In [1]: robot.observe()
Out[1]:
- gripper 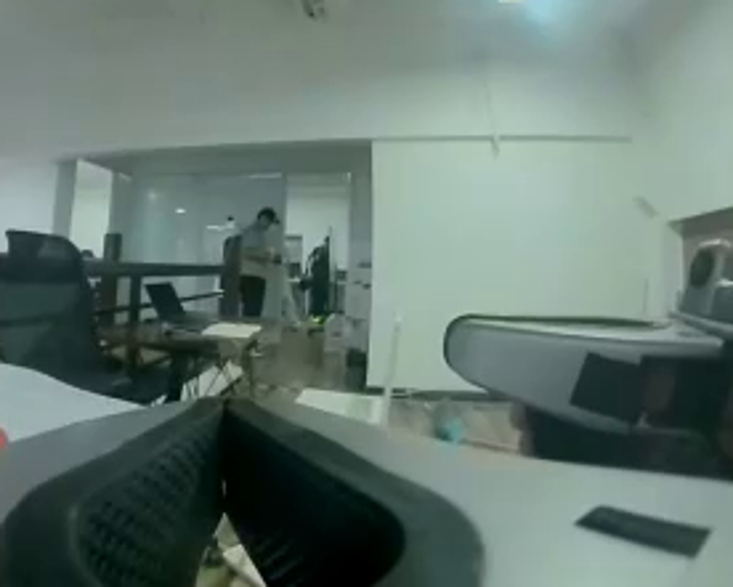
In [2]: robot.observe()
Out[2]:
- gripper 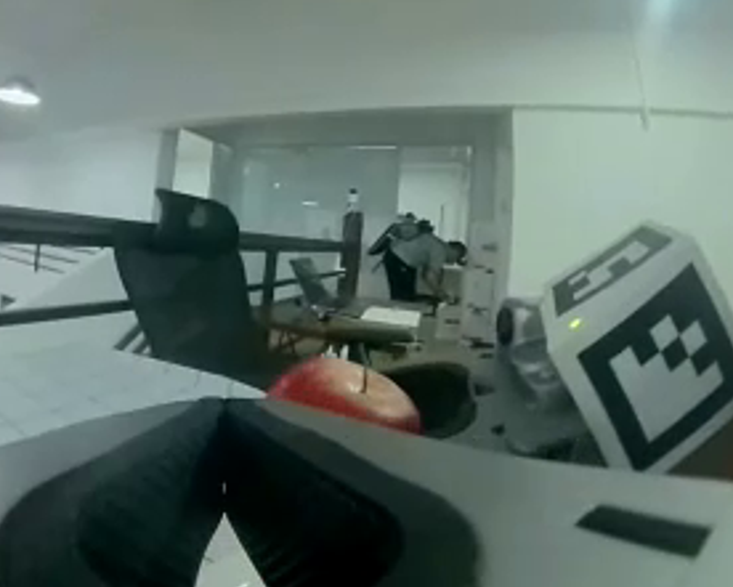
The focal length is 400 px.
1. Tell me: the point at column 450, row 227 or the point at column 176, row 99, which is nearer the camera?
The point at column 176, row 99 is nearer.
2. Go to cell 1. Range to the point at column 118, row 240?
About 3.43 m.
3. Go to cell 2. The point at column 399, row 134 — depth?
About 4.66 m from the camera.
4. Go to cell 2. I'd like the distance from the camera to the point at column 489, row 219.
Its depth is about 4.67 m.
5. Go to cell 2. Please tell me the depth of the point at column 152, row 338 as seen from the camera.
I'd estimate 0.81 m.
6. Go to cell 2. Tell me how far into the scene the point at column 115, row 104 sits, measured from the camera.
About 3.44 m.
